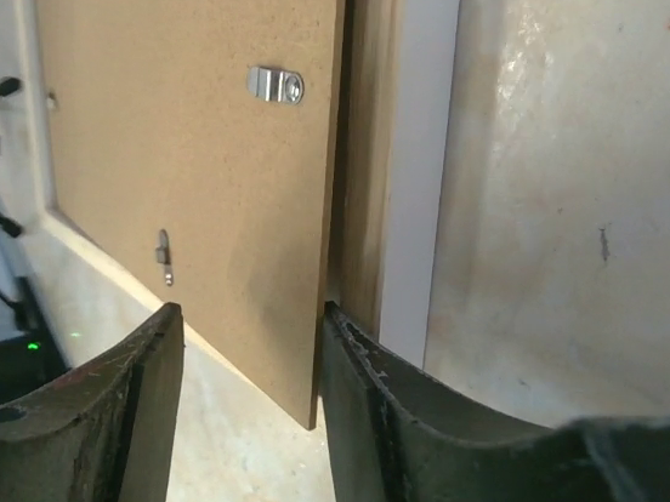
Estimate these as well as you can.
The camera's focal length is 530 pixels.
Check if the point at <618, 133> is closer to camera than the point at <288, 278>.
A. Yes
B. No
A.
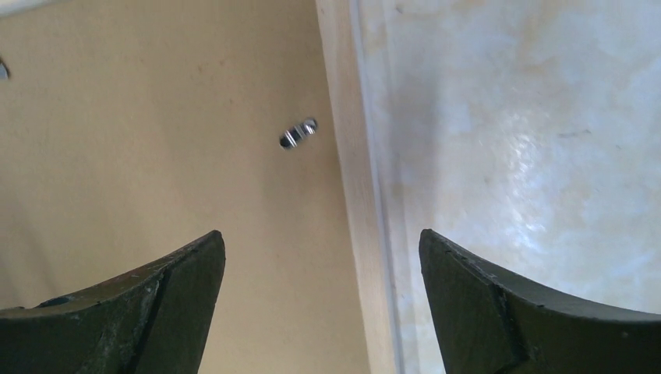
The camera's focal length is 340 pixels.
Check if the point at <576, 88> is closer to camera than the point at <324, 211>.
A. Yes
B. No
A.
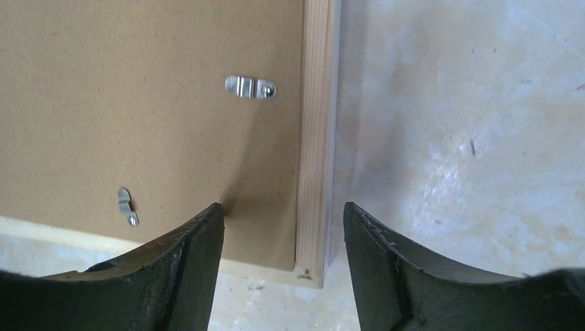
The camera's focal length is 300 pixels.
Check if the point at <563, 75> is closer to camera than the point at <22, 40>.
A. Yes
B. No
A.
